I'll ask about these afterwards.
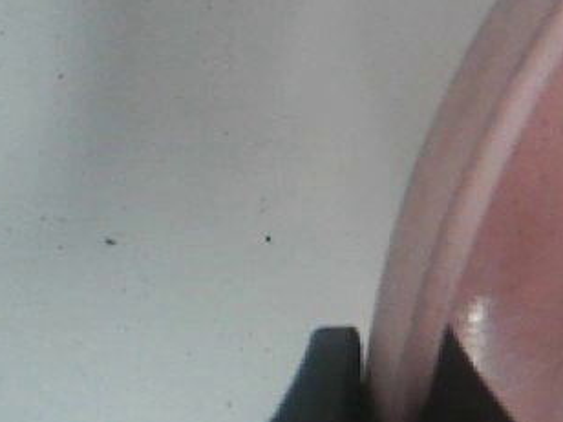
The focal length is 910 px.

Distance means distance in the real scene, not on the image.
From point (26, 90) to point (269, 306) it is 72 mm.
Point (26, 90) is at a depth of 174 mm.
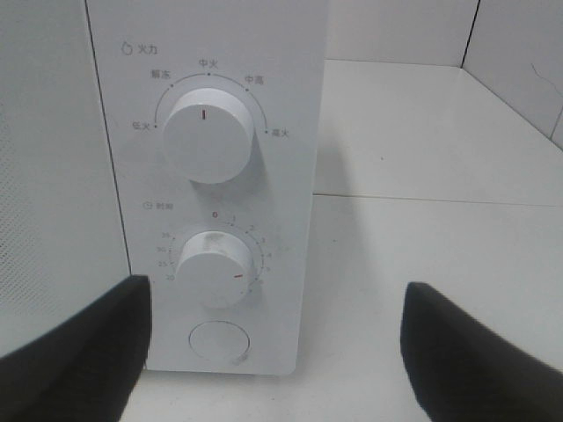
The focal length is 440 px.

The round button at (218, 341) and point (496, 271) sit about 272 mm from each other.
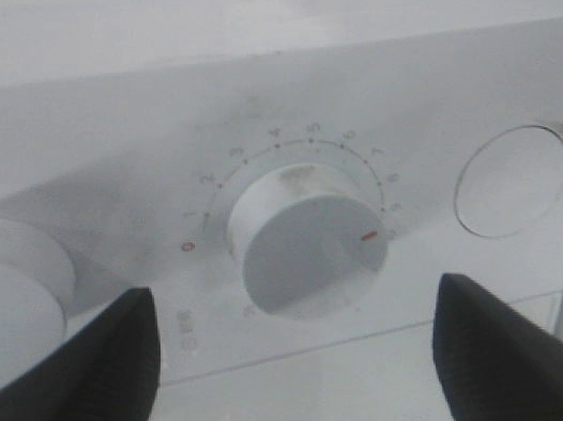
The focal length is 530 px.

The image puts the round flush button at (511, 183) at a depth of 149 mm.
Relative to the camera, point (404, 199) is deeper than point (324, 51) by 25 mm.
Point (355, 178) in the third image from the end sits 209 mm from the camera.
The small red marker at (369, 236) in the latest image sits 127 mm from the camera.
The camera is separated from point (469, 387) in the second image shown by 85 mm.
